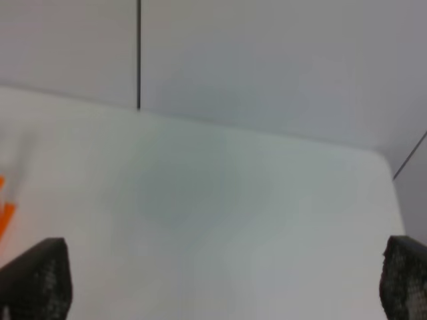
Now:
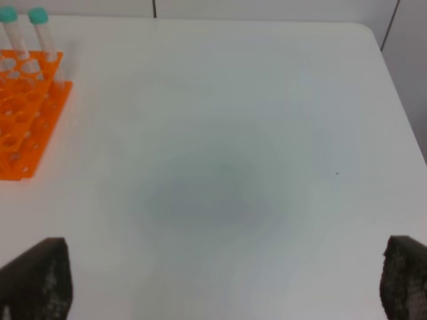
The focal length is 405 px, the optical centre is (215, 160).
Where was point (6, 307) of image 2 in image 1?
on the gripper
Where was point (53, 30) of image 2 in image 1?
[7, 118]
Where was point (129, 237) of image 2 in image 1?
out of view
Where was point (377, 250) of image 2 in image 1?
out of view
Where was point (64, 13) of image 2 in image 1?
[26, 94]
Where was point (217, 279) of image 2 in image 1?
out of view
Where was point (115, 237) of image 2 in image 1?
out of view
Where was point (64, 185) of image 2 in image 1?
out of view
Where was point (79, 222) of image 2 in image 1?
out of view
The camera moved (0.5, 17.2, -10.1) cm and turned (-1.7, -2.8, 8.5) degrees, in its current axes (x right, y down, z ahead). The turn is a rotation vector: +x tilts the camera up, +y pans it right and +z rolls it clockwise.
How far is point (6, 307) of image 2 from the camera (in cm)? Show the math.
Same point in image 1: it moves with the camera, so can't triangulate
Depth ~ 9.2 cm
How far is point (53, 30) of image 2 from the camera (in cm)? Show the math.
Same point in image 1: (7, 118)
Lens distortion: small
Corrected for the turn = (7, 118) rotated by (1.7, 2.8, -8.5) degrees = (26, 136)
Parallax in y = 136 - 30 = 106 px
Pixels from centre = 136 - 160 = -24 px
Depth = (focal length * move down - pixels from centre * move ahead) / parallax = (405 * 17.2 - (-24) * (-10.1)) / 106 = (6966 - 242.4) / 106 = 6723.6 / 106 = 63.4 cm
